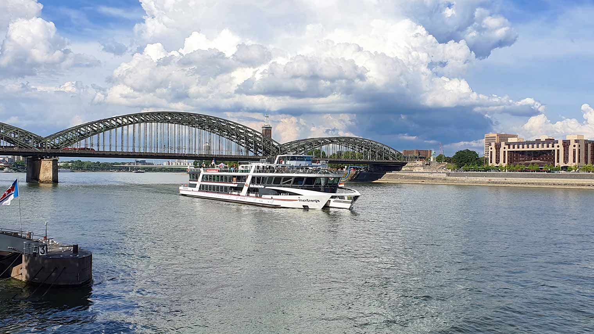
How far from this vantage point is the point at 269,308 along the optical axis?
22364 mm

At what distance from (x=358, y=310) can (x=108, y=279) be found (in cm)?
1379

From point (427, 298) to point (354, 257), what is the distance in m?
10.5

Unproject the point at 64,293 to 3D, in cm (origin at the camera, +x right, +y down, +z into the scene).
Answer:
(-1110, 608, 2402)

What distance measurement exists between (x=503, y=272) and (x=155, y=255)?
22.5 m

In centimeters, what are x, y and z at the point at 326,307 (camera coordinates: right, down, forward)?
(137, 644, 2259)

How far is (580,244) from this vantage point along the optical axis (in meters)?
39.6

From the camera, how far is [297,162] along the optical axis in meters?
72.6

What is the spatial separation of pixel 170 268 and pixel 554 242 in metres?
30.7

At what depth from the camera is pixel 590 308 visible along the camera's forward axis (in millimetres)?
22400

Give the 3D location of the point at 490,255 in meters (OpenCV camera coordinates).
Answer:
(13.73, 6.28, 34.68)

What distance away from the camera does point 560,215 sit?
61.4 m

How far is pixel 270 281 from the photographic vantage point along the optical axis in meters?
27.3

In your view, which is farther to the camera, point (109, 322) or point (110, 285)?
point (110, 285)

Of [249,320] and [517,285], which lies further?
[517,285]

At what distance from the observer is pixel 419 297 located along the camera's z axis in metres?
24.3

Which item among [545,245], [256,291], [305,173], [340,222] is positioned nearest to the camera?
[256,291]

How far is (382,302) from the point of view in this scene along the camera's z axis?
2343cm

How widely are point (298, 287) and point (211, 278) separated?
514cm

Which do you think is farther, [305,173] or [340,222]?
[305,173]

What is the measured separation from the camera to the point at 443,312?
21.8m

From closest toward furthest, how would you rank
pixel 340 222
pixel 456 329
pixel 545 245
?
pixel 456 329
pixel 545 245
pixel 340 222

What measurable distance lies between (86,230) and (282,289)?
26.6 metres
